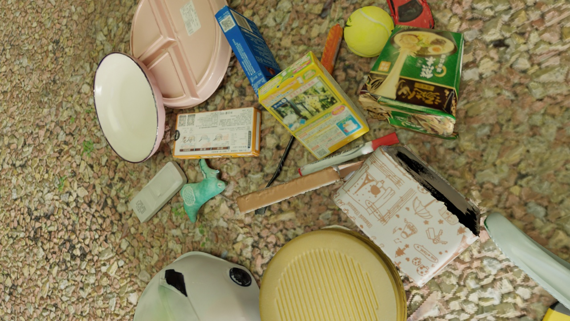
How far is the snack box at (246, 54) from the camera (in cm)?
60.3
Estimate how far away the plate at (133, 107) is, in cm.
71.6
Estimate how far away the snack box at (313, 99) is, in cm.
54.6
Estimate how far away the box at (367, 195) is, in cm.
49.3
